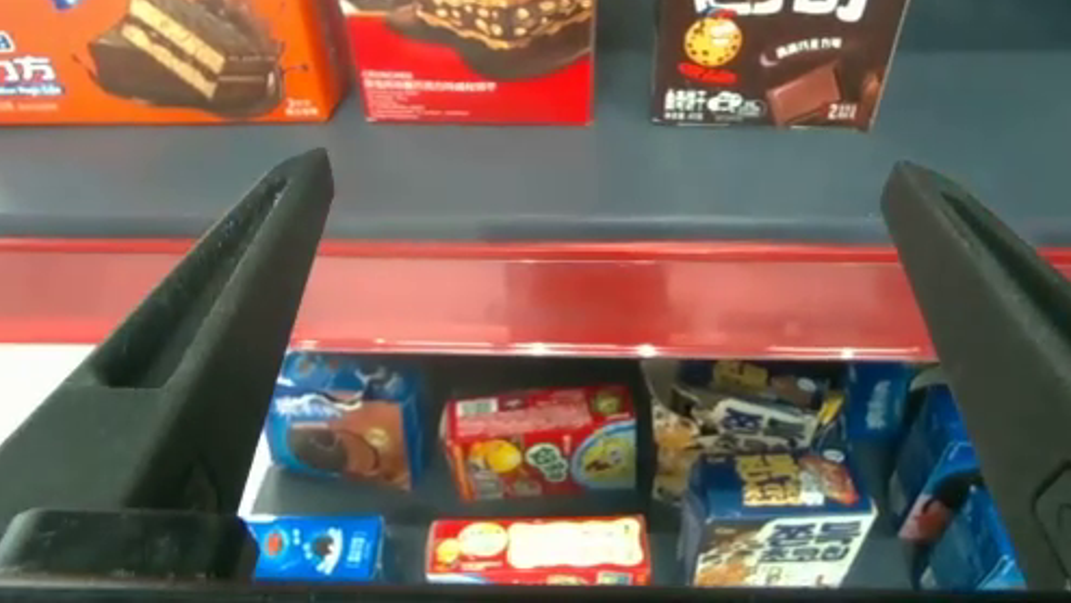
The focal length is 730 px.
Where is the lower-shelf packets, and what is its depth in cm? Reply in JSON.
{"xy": [540, 441], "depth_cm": 56.4}
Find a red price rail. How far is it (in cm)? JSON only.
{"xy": [595, 300], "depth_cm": 25.3}
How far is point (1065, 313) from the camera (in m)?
0.09
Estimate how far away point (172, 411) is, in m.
0.08
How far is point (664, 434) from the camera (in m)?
0.55
